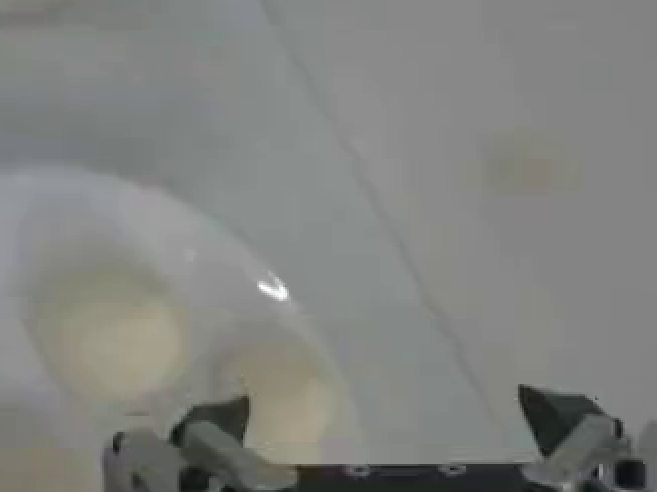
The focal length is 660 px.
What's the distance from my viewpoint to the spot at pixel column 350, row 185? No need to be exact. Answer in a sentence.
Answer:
That's 61 cm.
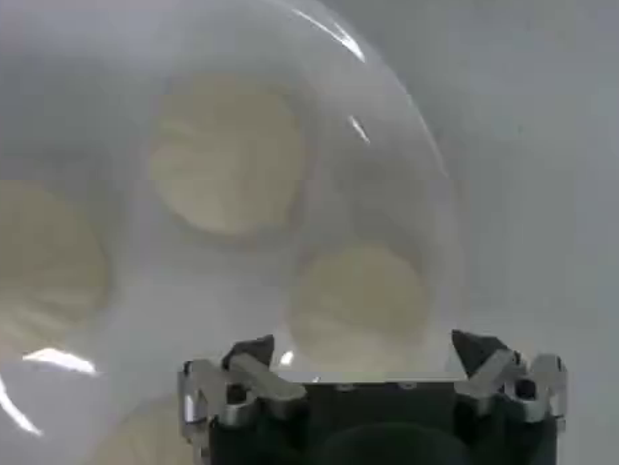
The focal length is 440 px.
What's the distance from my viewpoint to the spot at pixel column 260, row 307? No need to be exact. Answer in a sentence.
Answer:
That's 24 cm.
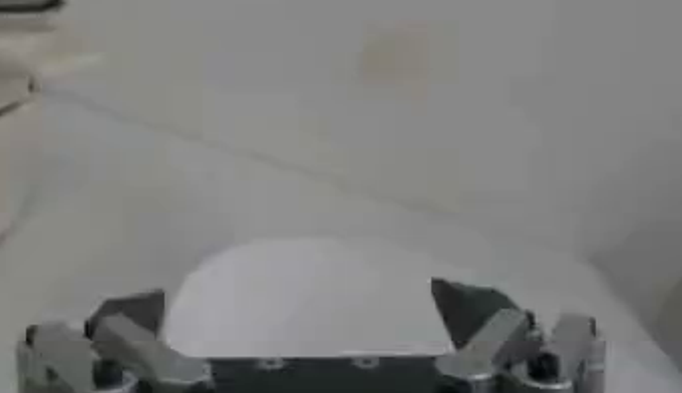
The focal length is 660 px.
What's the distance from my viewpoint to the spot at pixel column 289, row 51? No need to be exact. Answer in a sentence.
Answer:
That's 65 cm.
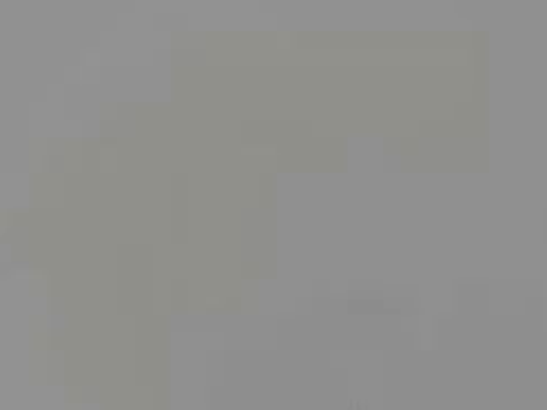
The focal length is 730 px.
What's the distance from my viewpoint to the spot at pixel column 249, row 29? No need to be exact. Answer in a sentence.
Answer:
That's 58 cm.
